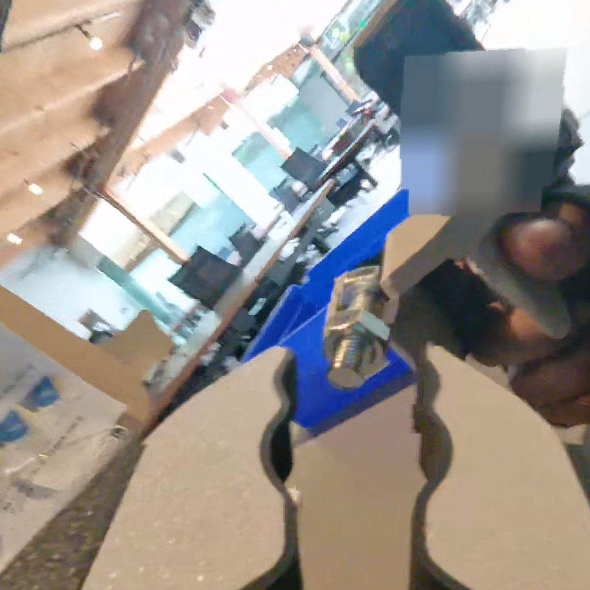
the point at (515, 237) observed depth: 15.3 cm.
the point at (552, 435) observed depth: 8.7 cm.
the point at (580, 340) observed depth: 18.8 cm.
